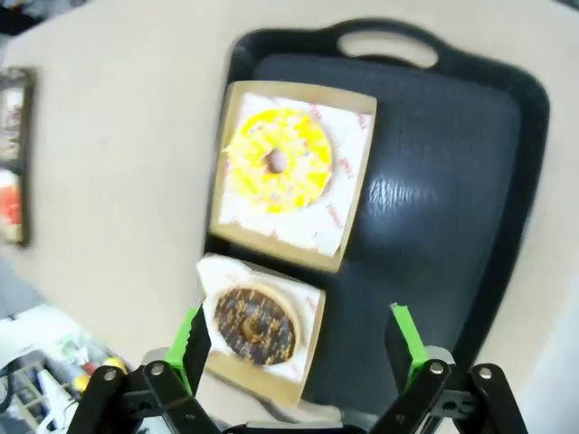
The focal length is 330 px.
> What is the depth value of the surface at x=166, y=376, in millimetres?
About 85 millimetres.
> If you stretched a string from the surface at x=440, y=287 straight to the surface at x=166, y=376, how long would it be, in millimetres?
About 251 millimetres.
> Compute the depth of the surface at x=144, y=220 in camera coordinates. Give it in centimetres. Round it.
About 39 centimetres.
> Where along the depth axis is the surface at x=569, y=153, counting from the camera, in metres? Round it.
About 0.21 metres.
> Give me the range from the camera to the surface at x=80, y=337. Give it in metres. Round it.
About 0.75 metres.
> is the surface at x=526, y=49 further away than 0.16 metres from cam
Yes.
